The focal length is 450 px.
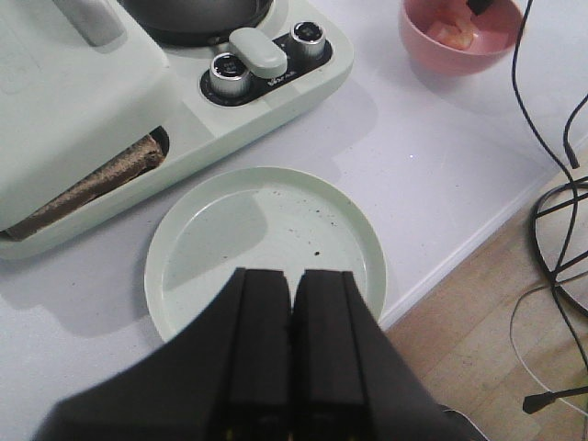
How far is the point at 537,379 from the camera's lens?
1146 millimetres

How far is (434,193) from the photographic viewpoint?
0.426 m

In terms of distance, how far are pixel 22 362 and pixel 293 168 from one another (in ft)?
0.849

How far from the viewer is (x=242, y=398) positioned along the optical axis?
71mm

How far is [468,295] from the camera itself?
125.3cm

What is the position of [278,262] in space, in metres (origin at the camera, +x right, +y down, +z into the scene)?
(-0.013, 0.051, 0.367)

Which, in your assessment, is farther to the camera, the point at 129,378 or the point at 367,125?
the point at 367,125

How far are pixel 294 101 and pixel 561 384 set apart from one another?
115.3cm

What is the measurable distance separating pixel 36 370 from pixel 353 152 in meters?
0.315

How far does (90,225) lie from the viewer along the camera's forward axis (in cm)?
33.5

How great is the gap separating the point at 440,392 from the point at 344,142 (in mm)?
888

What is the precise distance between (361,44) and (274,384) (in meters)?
0.507

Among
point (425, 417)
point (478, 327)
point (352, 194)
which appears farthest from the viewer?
point (478, 327)

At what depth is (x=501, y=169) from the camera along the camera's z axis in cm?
45.0

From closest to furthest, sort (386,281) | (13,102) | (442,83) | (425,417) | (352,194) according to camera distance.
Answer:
(425,417) → (13,102) → (386,281) → (352,194) → (442,83)

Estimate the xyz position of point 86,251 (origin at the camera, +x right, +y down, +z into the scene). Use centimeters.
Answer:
(-16.4, 4.0, 35.9)

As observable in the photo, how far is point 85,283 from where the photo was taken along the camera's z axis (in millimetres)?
345

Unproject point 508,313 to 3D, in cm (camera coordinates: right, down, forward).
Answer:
(58.0, 30.9, 123.3)

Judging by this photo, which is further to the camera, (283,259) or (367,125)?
(367,125)

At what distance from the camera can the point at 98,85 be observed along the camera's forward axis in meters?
0.282

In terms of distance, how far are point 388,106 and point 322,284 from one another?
1.320 ft

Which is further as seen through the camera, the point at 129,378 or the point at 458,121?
the point at 458,121

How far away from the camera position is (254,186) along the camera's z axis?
39.8 cm
